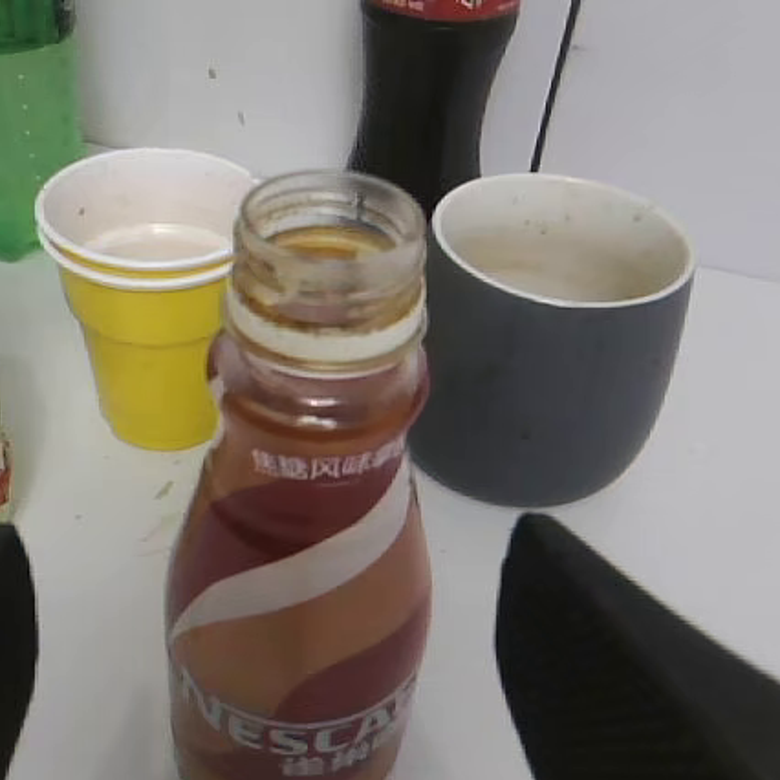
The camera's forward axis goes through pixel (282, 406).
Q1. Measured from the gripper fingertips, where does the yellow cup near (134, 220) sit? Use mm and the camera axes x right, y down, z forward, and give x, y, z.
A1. (-49, -89, 185)

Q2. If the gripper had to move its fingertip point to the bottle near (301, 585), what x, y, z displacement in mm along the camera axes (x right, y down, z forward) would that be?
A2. (4, 5, 32)

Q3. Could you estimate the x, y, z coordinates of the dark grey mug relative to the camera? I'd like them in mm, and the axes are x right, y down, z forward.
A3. (96, -45, 310)

